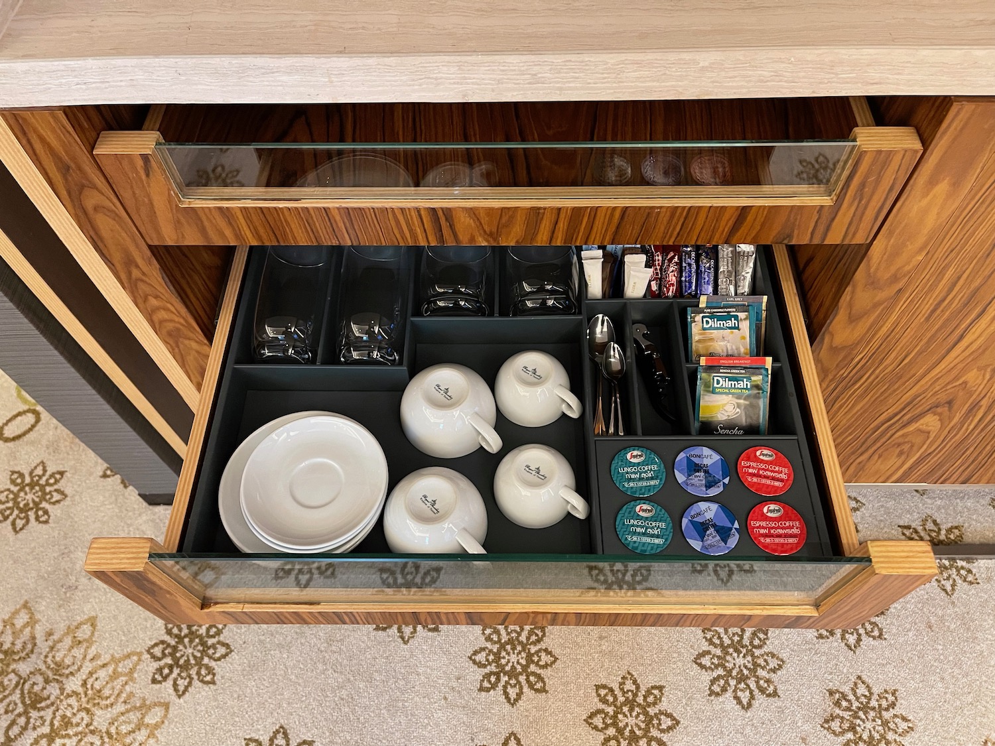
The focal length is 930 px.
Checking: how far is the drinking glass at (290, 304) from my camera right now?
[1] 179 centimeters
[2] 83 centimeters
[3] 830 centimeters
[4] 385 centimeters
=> 2
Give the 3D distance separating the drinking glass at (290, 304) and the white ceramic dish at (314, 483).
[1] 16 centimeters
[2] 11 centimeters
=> 1
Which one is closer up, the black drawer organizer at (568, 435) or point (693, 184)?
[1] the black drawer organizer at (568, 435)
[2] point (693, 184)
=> 2
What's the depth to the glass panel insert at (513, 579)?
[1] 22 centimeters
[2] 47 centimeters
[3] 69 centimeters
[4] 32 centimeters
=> 3
